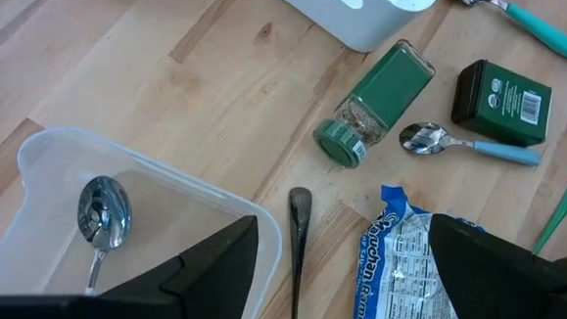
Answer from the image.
Along where the gripper points, the separation between its tips and the metal spoon is 8.3 cm.
